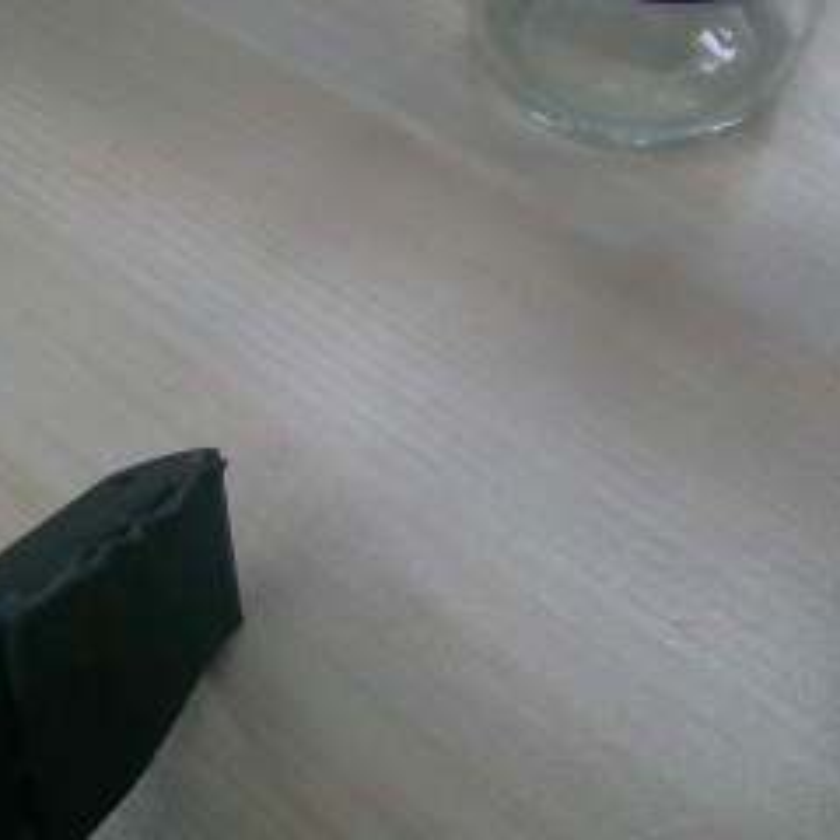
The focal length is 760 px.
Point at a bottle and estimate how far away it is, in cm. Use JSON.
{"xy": [638, 75], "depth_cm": 14.1}
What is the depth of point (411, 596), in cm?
9.9
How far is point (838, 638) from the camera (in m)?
0.10
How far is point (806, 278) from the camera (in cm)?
12.3
